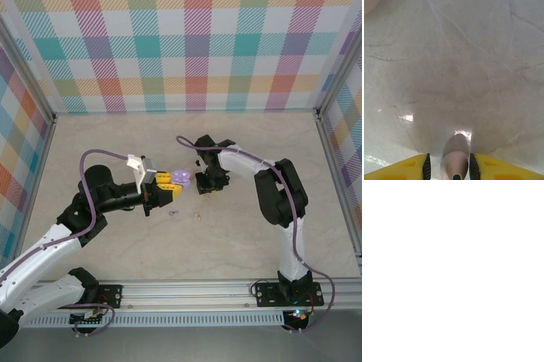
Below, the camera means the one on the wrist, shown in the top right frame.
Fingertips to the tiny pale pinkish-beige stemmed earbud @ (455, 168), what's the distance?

Roughly 0.006 meters.

